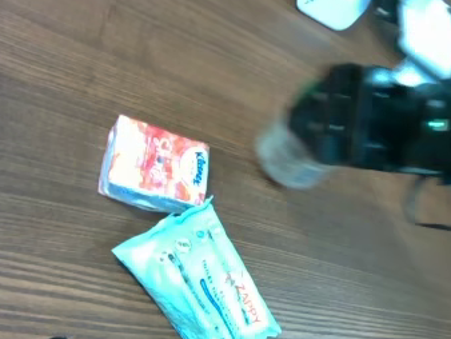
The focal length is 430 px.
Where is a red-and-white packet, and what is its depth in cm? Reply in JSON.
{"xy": [155, 168], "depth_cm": 30.4}
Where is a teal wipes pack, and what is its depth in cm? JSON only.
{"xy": [182, 259], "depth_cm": 29.2}
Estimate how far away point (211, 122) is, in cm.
38.5
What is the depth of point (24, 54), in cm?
30.0
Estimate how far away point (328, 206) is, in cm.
44.7
